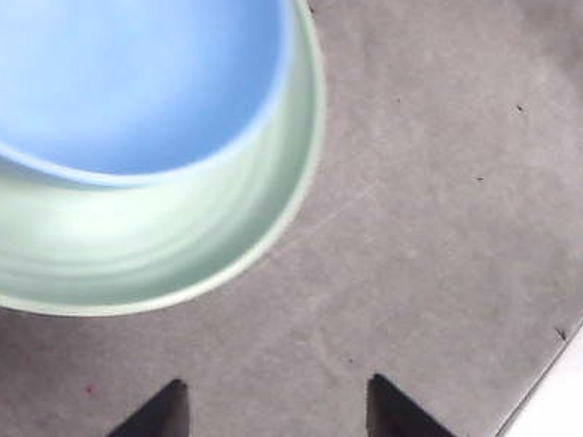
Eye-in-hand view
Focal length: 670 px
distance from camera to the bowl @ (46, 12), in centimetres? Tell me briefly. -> The estimated depth of the bowl @ (46, 12) from the camera is 25.3 cm.
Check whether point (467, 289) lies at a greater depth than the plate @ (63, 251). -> yes
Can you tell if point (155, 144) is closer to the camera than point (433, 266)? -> yes
